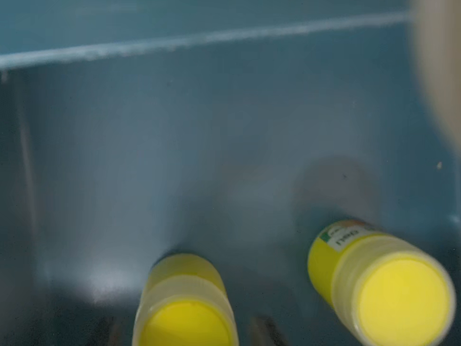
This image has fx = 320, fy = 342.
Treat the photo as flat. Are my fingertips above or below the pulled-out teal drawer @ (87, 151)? below
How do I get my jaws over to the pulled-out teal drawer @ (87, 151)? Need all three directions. 0.047 metres left, then 0.017 metres up, then 0.072 metres forward
